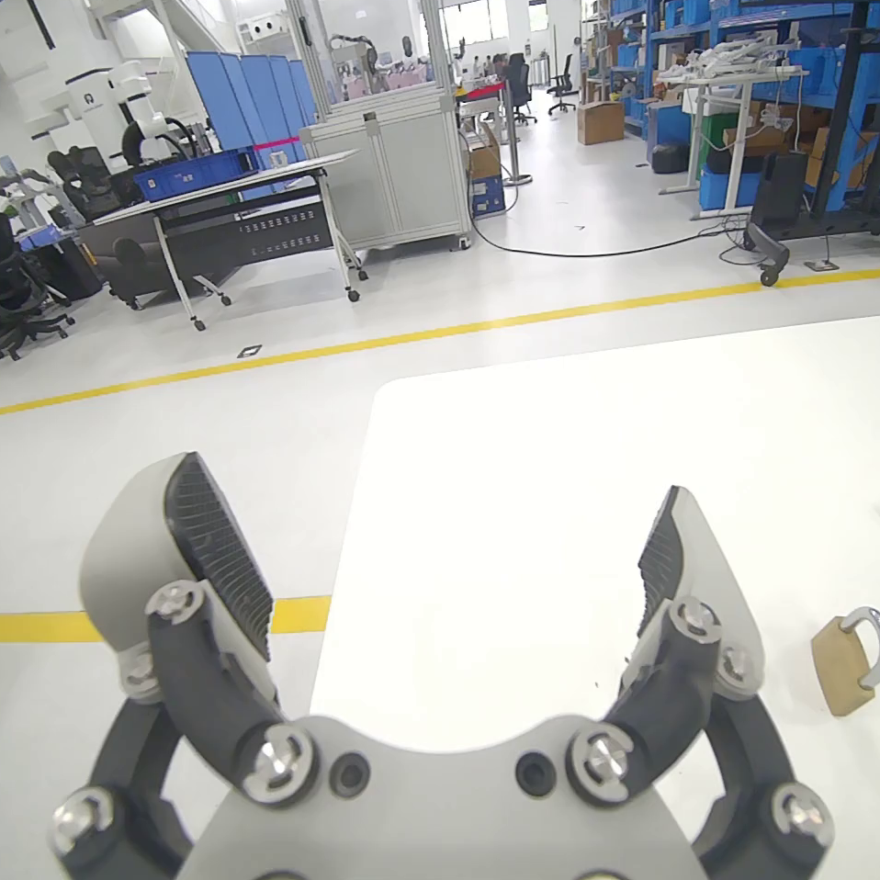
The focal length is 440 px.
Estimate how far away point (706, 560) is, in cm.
9.8
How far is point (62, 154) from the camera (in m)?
3.060
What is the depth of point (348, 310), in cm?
267.4
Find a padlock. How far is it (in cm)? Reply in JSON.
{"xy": [849, 682], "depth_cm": 21.9}
